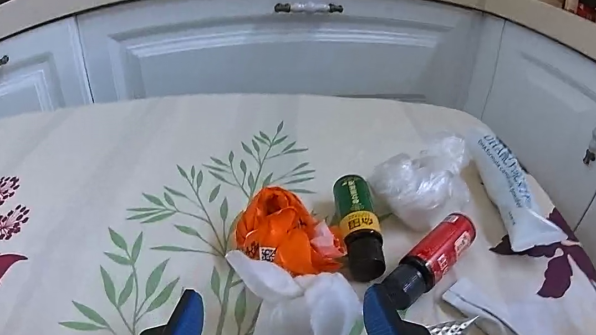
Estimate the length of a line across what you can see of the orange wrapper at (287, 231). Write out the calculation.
Real span ≈ 5.5 cm
Opposite edges: (241, 212), (344, 255)
Apparent span = √((344 − 241)² + (255 − 212)²) = 112 px
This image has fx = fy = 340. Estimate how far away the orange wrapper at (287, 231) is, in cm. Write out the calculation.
Depth = focal length × real span ÷ apparent span = 340 × 5.5 ÷ 112 = 16.7 cm
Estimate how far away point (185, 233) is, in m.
0.20
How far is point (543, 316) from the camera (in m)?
0.15
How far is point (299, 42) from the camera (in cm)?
54.2
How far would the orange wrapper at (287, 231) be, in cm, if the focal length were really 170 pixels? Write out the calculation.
Depth = focal length × real span ÷ apparent span = 170 × 5.5 ÷ 112 = 8.3 cm
